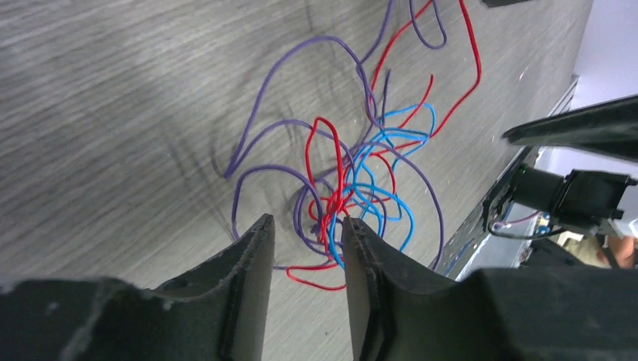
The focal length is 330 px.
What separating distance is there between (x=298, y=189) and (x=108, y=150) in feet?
0.326

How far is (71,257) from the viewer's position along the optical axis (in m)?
0.117

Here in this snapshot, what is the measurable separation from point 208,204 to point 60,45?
0.261 ft

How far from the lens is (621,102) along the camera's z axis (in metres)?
0.122

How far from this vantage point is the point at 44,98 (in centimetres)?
9.7

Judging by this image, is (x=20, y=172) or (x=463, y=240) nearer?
(x=20, y=172)

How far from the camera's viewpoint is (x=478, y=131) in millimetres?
363

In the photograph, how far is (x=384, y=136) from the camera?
226mm

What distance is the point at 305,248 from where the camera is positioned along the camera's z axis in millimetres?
213

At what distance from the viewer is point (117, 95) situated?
0.111 m

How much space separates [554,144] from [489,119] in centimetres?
25.2

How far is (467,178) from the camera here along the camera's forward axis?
1.277ft

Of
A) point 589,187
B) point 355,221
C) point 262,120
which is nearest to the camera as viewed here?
point 355,221

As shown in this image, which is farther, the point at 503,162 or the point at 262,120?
the point at 503,162

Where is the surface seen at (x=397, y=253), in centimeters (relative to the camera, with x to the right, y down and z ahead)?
(2.3, 2.1, 9.6)

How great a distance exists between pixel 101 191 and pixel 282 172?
0.085 metres

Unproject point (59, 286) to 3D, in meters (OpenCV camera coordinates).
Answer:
(-0.026, 0.011, 0.032)

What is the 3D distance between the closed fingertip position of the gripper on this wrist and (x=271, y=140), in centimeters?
4.6

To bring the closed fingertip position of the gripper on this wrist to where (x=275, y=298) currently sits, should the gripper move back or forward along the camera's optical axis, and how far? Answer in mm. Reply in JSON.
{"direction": "forward", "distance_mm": 60}

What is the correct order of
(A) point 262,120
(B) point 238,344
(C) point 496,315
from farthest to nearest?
(A) point 262,120 → (B) point 238,344 → (C) point 496,315

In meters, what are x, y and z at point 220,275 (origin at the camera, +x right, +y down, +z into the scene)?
(-0.024, 0.023, 0.078)

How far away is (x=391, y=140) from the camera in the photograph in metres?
0.241

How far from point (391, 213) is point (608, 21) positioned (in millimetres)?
616

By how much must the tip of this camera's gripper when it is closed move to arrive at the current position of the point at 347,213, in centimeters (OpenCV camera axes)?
(2.3, 0.4, 6.9)

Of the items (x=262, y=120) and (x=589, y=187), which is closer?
(x=262, y=120)

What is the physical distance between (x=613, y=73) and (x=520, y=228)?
1.168 feet

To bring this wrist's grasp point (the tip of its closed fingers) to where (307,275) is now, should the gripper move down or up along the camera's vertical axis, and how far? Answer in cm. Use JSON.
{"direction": "down", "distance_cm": 4.7}
